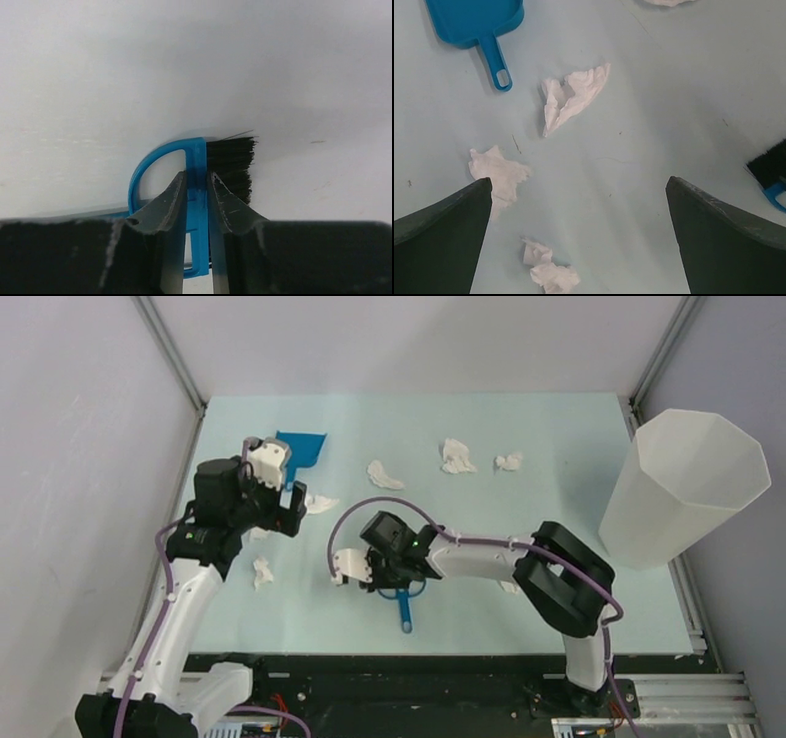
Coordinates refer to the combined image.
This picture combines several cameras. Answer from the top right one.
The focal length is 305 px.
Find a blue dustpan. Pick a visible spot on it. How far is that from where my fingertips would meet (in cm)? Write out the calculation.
Where the fingertips would meet: at (578, 180), depth ≈ 14.9 cm
Blue dustpan: at (474, 2), depth ≈ 38.8 cm
Ahead = object depth - fingertip depth = 38.8 - 14.9 = 23.9 cm
Right of the fingertips ≈ -13.6 cm
Down from the fingertips ≈ -20.1 cm
Distance = sqrt(ahead^2 + right^2 + down^2) = sqrt(23.9^2 + (-13.6)^2 + (-20.1)^2) = 34.1 cm
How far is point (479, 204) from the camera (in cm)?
13.3
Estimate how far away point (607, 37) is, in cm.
36.8
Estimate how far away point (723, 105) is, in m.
0.341
